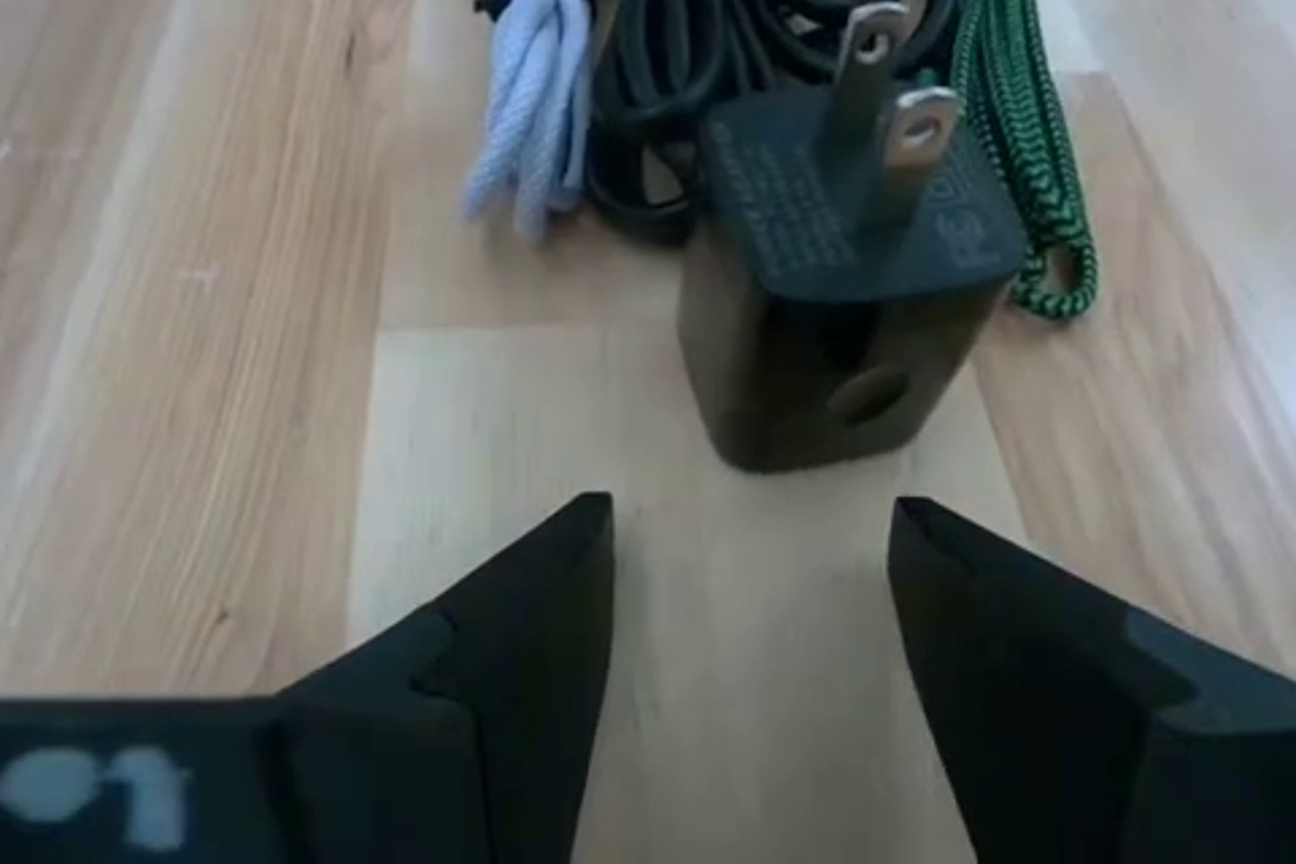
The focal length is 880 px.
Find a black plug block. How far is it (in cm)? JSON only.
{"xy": [857, 244], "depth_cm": 9.6}
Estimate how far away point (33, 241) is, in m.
0.14
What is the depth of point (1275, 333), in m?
0.14
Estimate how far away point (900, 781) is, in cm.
10.4
